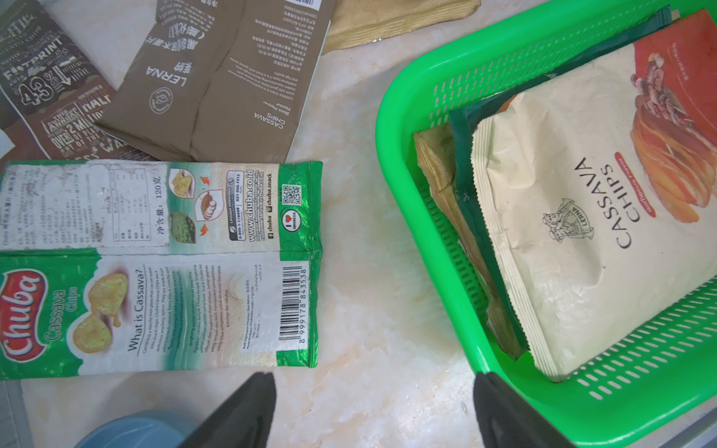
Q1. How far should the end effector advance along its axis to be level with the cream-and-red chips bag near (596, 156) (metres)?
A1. 0.13

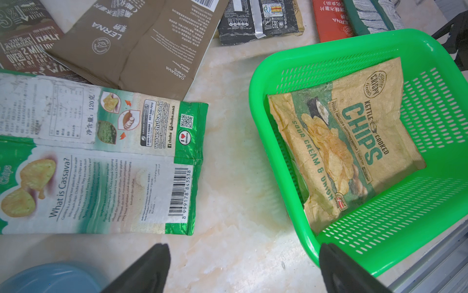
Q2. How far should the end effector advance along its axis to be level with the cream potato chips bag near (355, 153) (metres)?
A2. 0.19

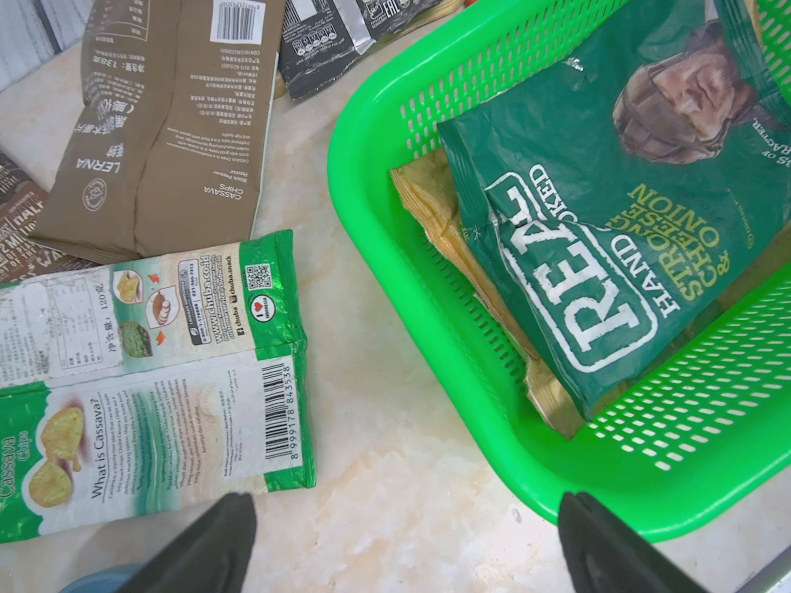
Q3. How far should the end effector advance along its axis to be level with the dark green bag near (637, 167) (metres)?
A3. 0.17

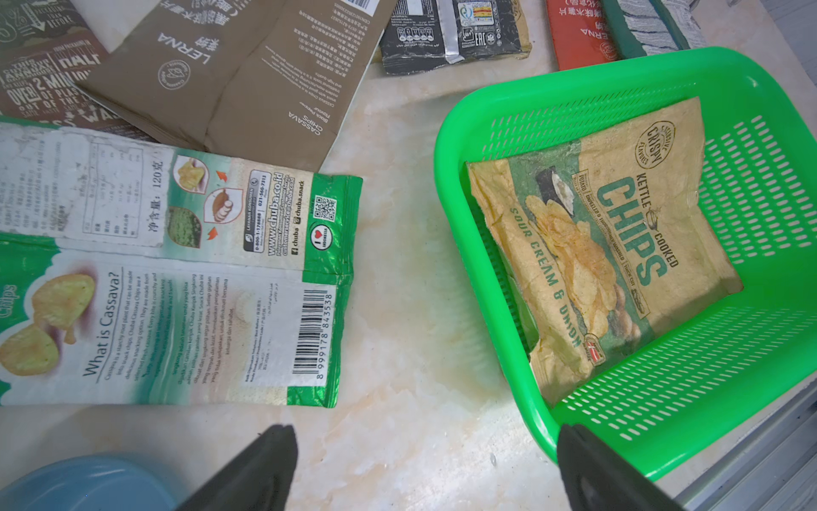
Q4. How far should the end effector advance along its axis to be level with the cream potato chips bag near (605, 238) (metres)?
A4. 0.20

